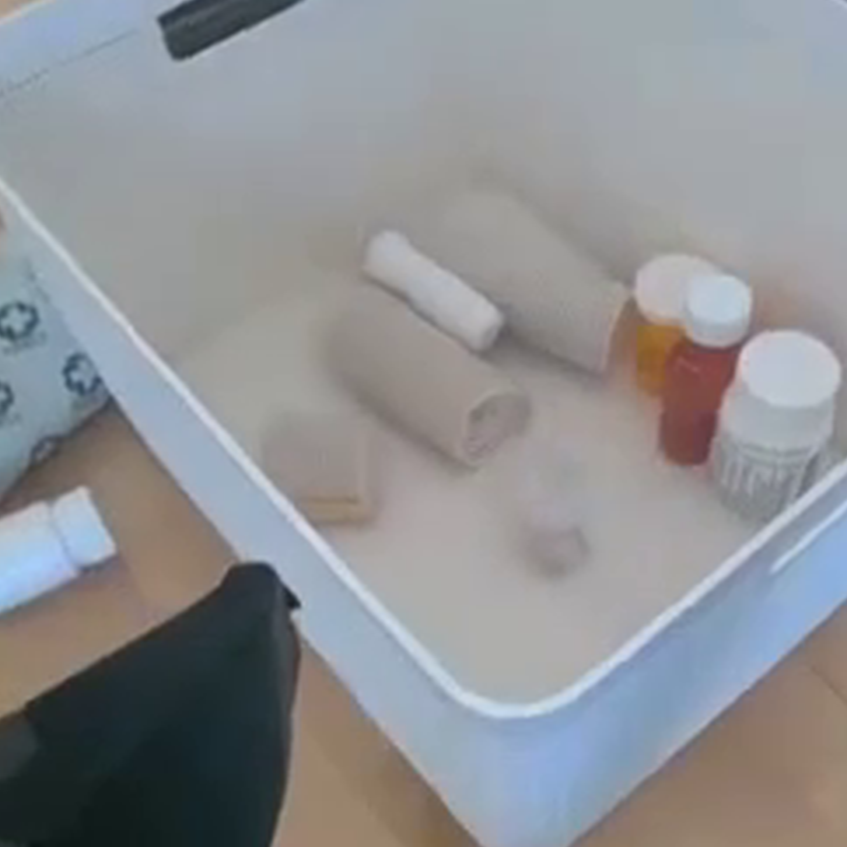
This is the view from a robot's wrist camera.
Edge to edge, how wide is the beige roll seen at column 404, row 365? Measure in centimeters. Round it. approximately 5 cm
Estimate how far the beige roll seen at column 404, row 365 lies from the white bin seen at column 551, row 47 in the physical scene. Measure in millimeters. approximately 188 mm
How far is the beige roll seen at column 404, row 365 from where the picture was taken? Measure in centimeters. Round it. approximately 58 cm
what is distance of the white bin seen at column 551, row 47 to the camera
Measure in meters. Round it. approximately 0.60 m
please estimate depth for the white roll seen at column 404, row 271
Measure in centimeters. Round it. approximately 60 cm
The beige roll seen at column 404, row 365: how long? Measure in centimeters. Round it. approximately 11 cm
